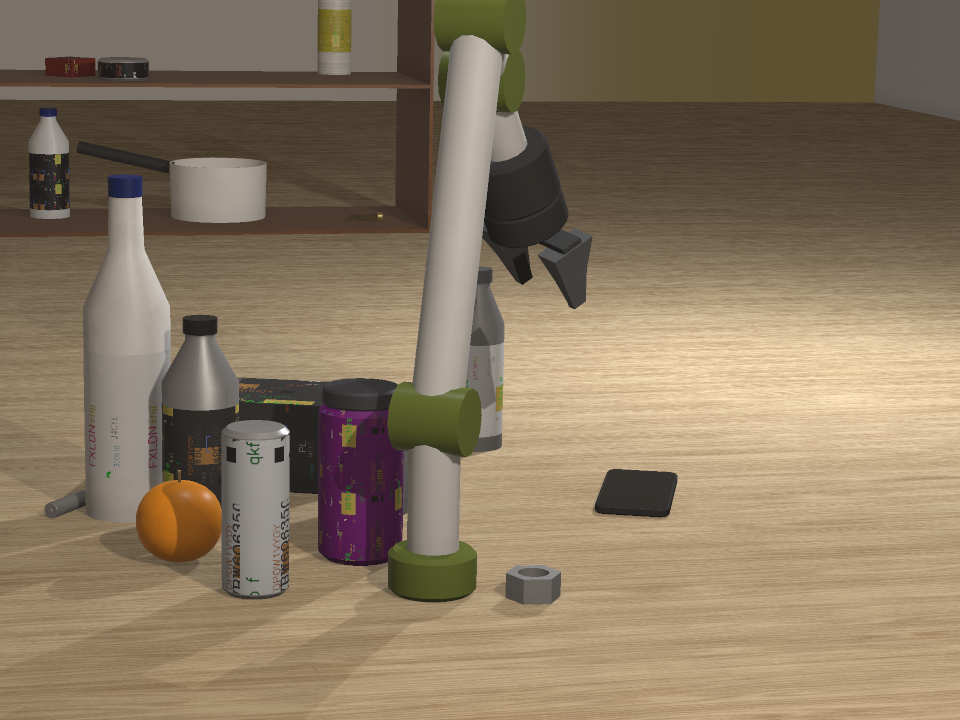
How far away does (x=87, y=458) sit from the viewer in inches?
75.88

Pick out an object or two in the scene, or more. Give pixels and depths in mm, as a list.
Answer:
- bottle (124,364): 1891 mm

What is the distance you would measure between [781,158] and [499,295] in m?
2.101

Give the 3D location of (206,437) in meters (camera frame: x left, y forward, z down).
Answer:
(0.234, 1.870, 0.066)

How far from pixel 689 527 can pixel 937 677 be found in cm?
41.1

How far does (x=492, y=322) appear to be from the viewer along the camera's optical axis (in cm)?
218.4

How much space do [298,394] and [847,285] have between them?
143.4cm

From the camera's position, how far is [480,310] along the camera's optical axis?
2181 mm

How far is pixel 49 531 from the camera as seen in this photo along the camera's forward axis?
6.191 ft

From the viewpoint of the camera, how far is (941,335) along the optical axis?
2894 millimetres

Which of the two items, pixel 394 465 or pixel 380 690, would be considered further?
pixel 394 465

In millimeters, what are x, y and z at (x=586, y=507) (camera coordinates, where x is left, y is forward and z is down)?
(-98, 2002, 135)

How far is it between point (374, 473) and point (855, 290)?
1603mm

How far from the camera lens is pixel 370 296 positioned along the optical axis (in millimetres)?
3100

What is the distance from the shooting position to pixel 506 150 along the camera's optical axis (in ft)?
6.077

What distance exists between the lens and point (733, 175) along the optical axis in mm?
4714

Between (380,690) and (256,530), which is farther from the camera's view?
(256,530)

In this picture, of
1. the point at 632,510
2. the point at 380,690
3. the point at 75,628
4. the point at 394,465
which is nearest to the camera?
the point at 380,690
